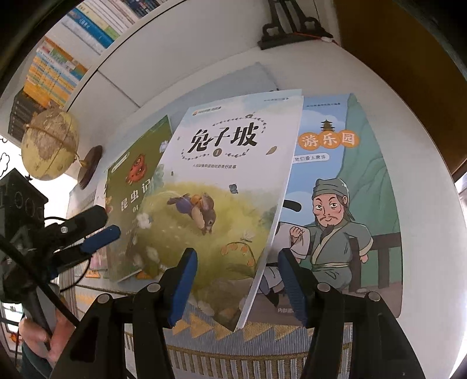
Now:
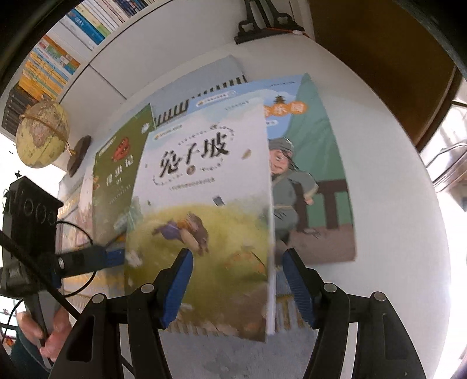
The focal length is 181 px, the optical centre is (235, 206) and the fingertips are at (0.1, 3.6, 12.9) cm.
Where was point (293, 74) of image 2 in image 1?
[336, 92]
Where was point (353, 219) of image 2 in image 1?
[402, 275]
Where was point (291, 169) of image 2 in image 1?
[347, 220]
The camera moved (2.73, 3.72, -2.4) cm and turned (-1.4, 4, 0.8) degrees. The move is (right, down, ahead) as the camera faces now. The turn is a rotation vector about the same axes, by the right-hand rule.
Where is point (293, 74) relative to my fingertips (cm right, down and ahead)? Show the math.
Same point in image 1: (336, 92)
Lens distortion: too large to triangulate
Depth ≈ 18.1 cm
Right of the camera ≈ 7.6 cm
Down from the camera ≈ -17.4 cm
From the fingertips = (right, down, depth) − fingertips = (7.6, -17.4, 18.1) − (0.1, 3.6, 12.9) = (7.5, -21.0, 5.2) cm
Between the fingers? no
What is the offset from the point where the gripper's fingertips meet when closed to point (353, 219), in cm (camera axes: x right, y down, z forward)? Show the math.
Same point in image 1: (402, 275)
Lens distortion: too large to triangulate
Depth ≈ 11.3 cm
Right of the camera ≈ 8.7 cm
Down from the camera ≈ 1.0 cm
From the fingertips = (right, down, depth) − fingertips = (8.7, 1.0, 11.3) − (0.1, 3.6, 12.9) = (8.6, -2.6, -1.6) cm
Between the fingers? no
